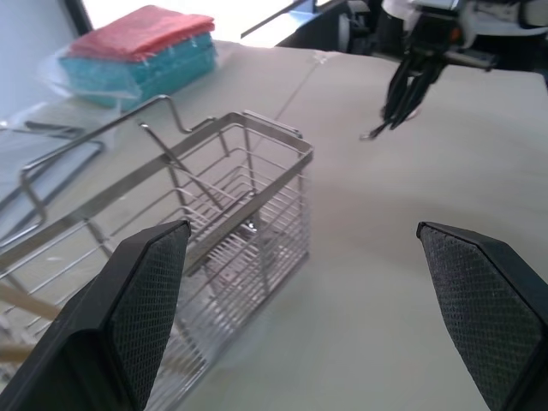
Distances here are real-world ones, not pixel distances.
### What distance is there between the spot at pixel [169, 75] and the spot at pixel [220, 55]? Tell me briefly.
Around 6.1 inches.

### Does the spot at pixel [220, 55] appear deeper in the image than the spot at pixel [169, 75]?
Yes

### How far off is the spot at pixel [259, 325] from whoever took this picture? Tell me briefly.
It's roughly 11.2 inches from the lens.

### Depth-wise, the spot at pixel [452, 266] or the spot at pixel [137, 22]: which comes first? Tell me briefly.
The closer one is the spot at pixel [452, 266].

